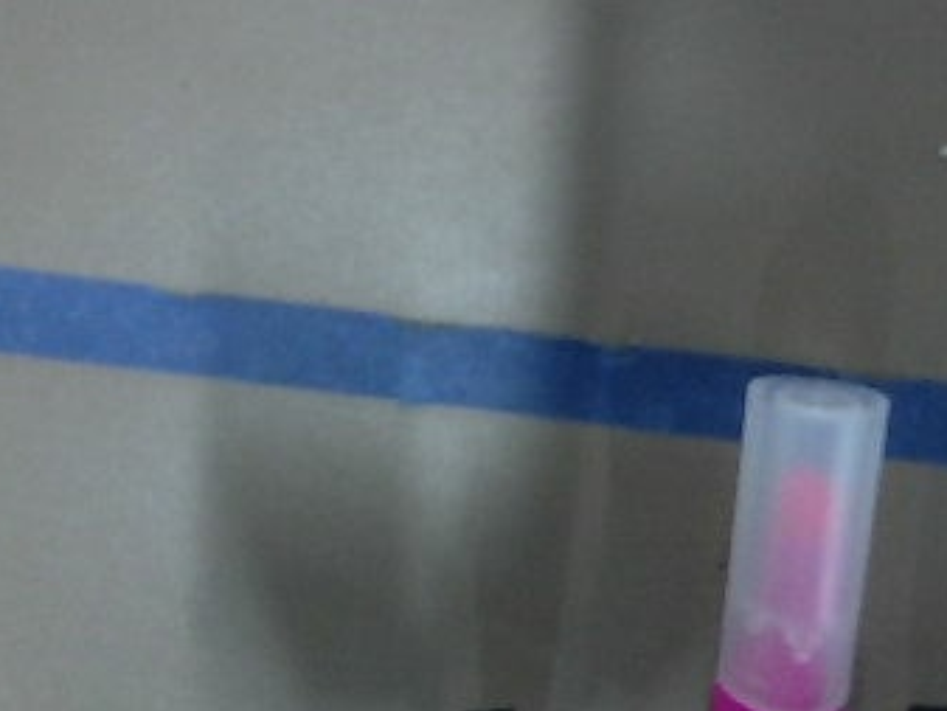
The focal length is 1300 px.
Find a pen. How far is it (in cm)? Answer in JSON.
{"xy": [810, 459], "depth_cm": 14.0}
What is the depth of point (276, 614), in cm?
15.5
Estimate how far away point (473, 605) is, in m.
0.15
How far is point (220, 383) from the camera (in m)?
0.15
